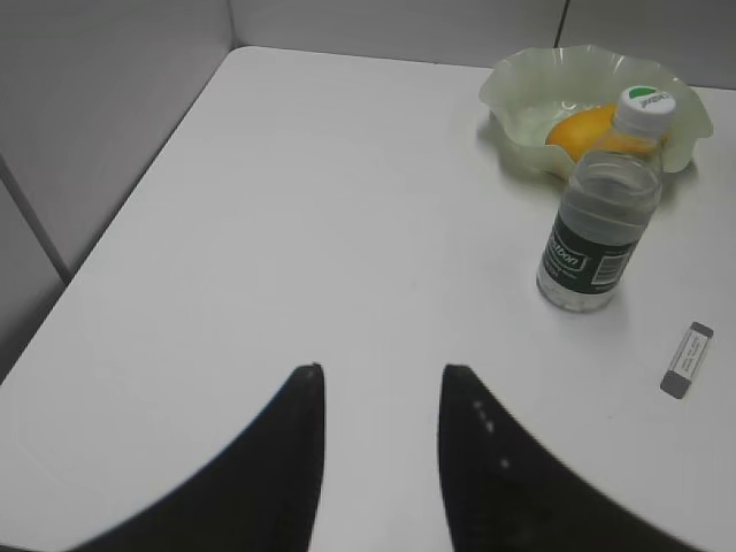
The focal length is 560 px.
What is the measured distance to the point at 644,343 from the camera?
42.1 centimetres

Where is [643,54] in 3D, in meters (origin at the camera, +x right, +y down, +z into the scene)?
(0.316, -0.231, 0.655)

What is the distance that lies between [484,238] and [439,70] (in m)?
0.284

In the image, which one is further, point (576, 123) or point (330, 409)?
point (576, 123)

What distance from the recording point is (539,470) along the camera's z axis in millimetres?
78

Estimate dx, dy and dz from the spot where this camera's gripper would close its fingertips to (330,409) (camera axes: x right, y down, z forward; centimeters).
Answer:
(-2.8, 6.9, 26.3)

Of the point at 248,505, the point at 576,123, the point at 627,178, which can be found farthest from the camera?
the point at 576,123

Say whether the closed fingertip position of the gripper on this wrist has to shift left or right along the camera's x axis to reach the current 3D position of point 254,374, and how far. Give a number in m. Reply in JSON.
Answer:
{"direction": "left", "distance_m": 0.083}

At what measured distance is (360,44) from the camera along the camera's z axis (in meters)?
0.697

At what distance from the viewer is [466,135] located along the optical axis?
597 millimetres

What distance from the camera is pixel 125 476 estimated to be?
35.2 centimetres

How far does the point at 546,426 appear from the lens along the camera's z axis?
0.376m

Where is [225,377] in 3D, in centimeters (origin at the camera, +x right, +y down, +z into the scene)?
(-10.0, 8.6, 39.9)

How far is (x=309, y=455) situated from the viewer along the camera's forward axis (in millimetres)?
99

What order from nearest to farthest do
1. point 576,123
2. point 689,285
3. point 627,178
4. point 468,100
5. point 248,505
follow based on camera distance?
1. point 248,505
2. point 627,178
3. point 689,285
4. point 576,123
5. point 468,100

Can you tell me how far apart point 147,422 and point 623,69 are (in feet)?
1.860

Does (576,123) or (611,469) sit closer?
(611,469)

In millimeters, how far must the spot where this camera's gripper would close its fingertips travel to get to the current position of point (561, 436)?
292

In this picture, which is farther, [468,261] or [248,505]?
[468,261]

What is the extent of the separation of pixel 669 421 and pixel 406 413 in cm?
17.4

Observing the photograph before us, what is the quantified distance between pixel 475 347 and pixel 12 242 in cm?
33.6

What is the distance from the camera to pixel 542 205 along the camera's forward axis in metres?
0.523

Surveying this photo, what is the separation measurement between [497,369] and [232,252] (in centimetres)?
23.6

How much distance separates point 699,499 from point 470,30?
52.7 cm

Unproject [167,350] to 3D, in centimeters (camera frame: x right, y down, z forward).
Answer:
(-14.6, 6.9, 41.4)

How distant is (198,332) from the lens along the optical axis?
42.4cm

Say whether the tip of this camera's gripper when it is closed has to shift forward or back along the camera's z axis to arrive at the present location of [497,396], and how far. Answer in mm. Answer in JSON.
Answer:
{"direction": "forward", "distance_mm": 271}
